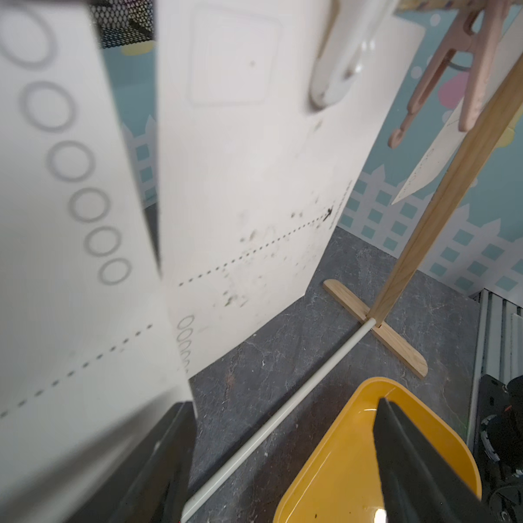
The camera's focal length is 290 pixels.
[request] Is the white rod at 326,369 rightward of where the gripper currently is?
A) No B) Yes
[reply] B
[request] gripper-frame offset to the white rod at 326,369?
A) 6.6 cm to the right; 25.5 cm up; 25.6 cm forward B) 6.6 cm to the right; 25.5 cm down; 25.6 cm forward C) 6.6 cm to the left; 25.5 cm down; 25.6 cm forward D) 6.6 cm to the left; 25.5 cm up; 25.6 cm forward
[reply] B
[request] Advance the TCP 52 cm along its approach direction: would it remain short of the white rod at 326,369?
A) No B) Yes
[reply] A
